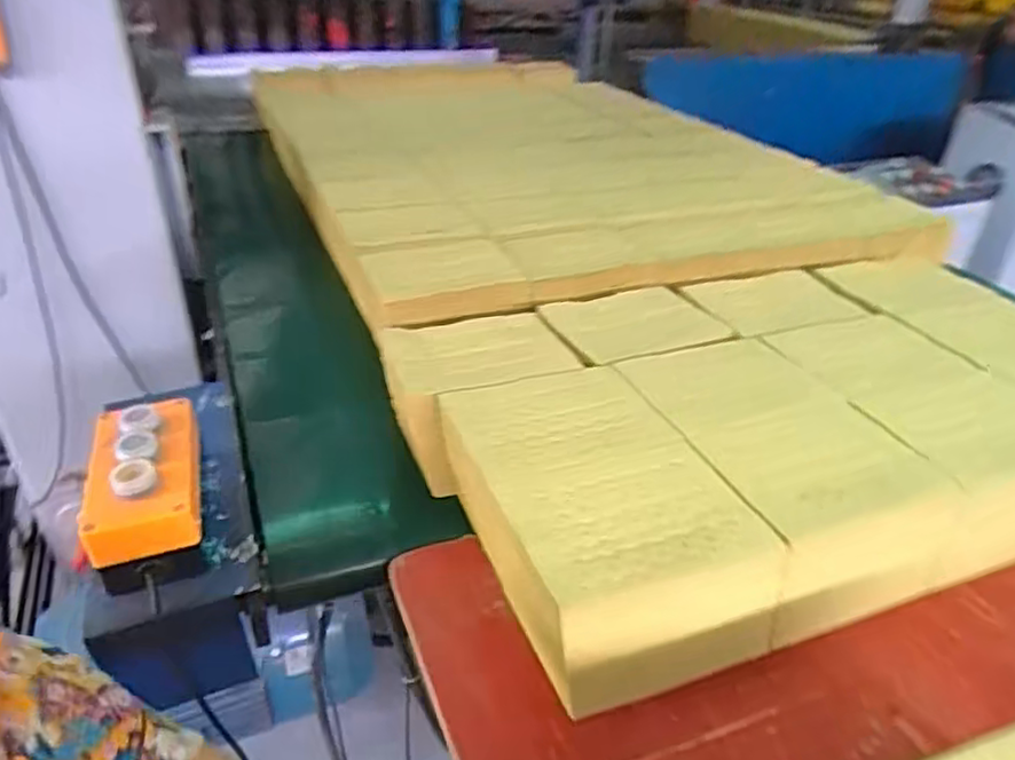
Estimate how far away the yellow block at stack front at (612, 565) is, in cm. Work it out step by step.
Opposite edges: (554, 373), (694, 679)
Physical size ≈ 26.0 cm
Size in the image = sqrt((694 - 554)^2 + (679 - 373)^2) = 337 px
Focal length ≈ 720 px
Depth = focal length * physical size / size in the image = 720 * 26.0 / 337 = 55.5 cm
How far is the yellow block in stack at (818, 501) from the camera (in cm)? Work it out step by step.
Opposite edges: (725, 341), (878, 610)
Physical size ≈ 26.7 cm
Size in the image = sqrt((878 - 725)^2 + (610 - 341)^2) = 309 px
Depth = focal length * physical size / size in the image = 720 * 26.7 / 309 = 62.2 cm
